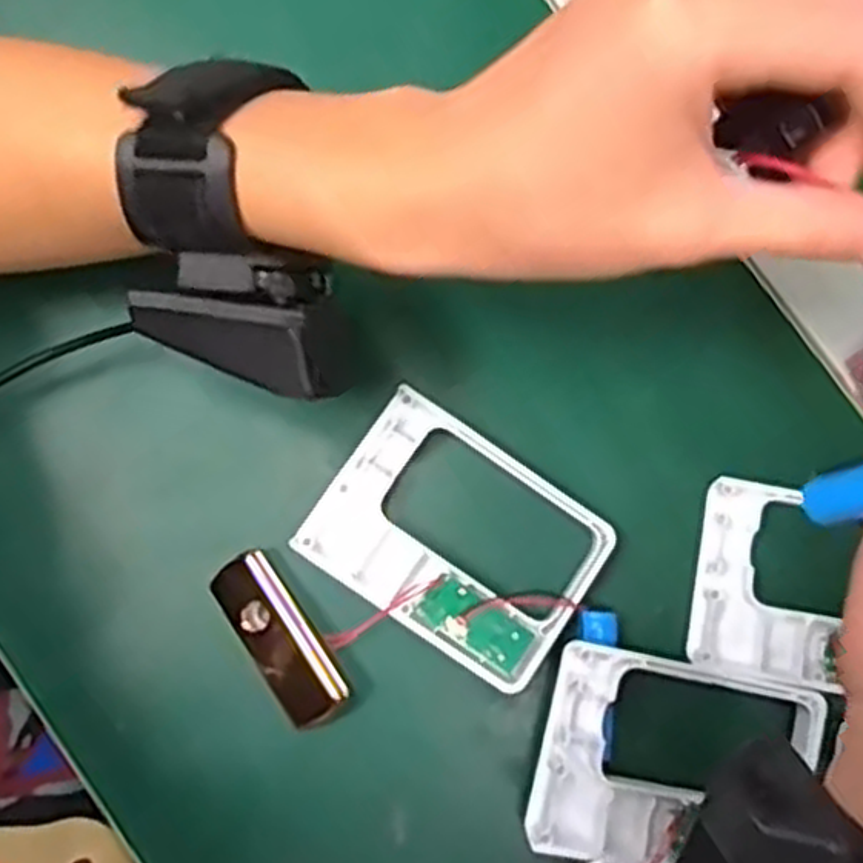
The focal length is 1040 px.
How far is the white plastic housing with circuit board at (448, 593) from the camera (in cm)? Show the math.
Opposite edges: (343, 462), (571, 619)
Real size ≈ 9.7 cm
Apparent size = sqrt((571 - 343)^2 + (619 - 462)^2) = 277 px
Distance = focal length * real size / apparent size = 1040 * 9.7 / 277 = 36.4 cm
